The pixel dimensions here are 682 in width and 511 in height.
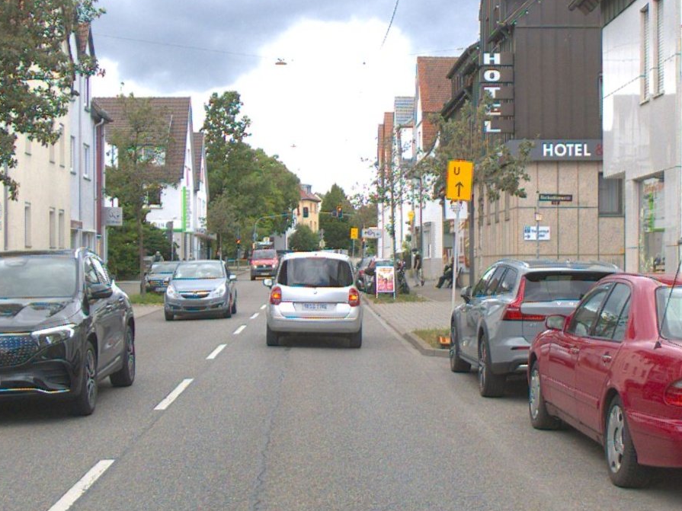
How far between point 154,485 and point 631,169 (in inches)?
728

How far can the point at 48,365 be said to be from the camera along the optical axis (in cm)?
1192

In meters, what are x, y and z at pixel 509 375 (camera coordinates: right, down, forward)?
(1.83, 1.24, 13.38)

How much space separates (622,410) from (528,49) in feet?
103

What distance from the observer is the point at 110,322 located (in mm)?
13066

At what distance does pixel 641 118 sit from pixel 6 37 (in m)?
12.2

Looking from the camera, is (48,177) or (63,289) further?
(48,177)

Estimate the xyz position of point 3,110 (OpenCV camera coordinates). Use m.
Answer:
(-5.94, -2.43, 21.67)

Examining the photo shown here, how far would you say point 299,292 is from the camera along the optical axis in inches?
799

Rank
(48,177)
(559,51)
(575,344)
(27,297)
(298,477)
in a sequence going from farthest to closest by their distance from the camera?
(48,177) > (559,51) > (27,297) > (575,344) > (298,477)

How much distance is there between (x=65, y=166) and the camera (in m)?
45.9

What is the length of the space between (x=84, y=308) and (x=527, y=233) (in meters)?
27.4

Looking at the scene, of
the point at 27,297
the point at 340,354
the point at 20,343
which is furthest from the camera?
the point at 340,354

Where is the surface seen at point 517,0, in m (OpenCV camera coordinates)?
(5.96, -8.20, 41.45)

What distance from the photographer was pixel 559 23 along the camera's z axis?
1522 inches

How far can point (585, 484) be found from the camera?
8.61 m

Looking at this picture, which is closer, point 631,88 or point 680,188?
point 680,188

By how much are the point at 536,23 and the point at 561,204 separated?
5.81m

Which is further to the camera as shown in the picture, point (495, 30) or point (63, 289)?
point (495, 30)

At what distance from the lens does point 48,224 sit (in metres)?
42.6

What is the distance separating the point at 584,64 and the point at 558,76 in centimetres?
90

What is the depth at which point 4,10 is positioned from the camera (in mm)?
21851

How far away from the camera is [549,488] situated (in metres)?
8.51
